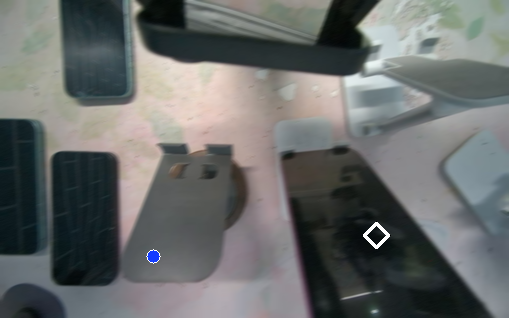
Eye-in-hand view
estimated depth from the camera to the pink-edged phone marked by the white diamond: 4 in.
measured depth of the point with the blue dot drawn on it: 5 in.
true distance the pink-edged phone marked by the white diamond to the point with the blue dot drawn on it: 5 in.
